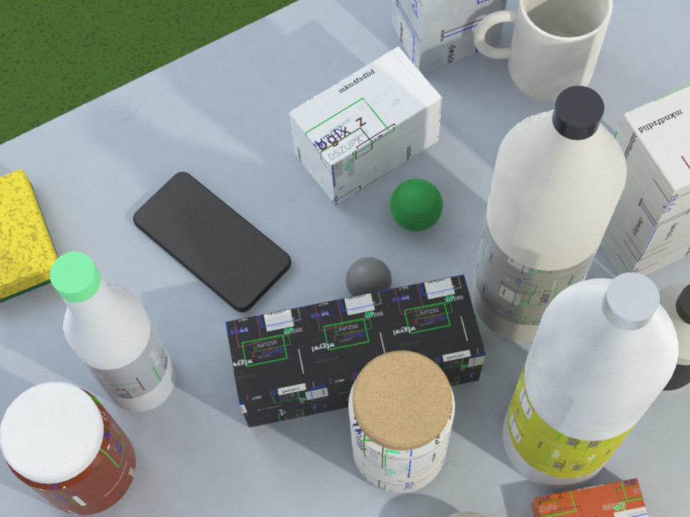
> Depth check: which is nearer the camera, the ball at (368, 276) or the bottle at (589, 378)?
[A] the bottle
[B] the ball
[A] the bottle
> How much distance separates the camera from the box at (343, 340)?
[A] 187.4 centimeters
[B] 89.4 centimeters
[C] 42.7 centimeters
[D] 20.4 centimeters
[B] 89.4 centimeters
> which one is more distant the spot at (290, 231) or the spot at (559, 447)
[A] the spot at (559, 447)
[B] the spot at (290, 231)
[B] the spot at (290, 231)
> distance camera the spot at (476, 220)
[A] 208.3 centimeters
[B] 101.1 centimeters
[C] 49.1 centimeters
[B] 101.1 centimeters
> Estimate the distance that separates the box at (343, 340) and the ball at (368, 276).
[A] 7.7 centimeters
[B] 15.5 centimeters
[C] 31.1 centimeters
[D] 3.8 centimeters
[A] 7.7 centimeters
